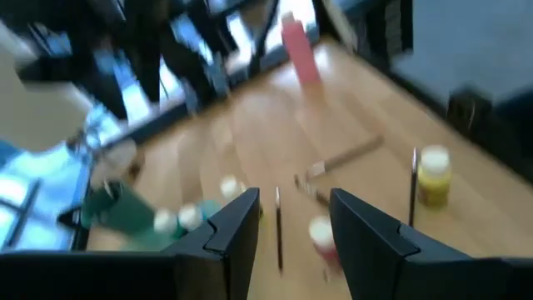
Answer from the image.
Please estimate the fingertips' distance from the thin dark-handled brush at (278, 203).
[1] 0.344 metres
[2] 0.160 metres
[1]
